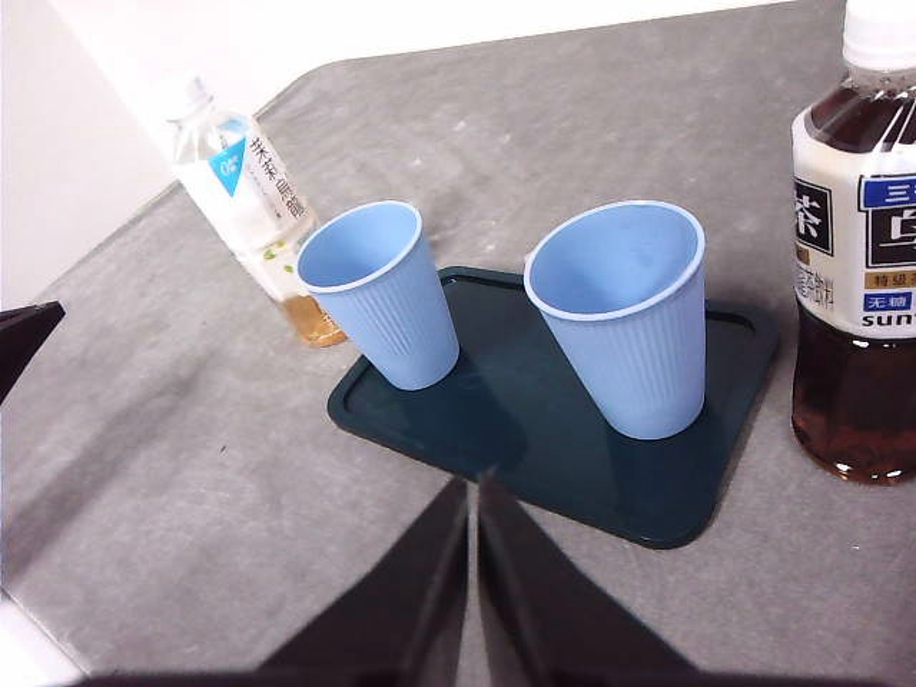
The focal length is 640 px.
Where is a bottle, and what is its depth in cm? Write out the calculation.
Pixel: (226, 165)
Endpoints: (171, 80), (342, 338)
Apparent size = √((342 − 171)² + (338 − 80)²) = 310 px
Real size ≈ 20.6 cm
Depth = focal length × real size ÷ apparent size = 640 × 20.6 ÷ 310 = 42.5 cm
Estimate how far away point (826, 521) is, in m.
0.290
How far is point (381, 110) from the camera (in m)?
0.794
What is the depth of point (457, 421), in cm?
40.2
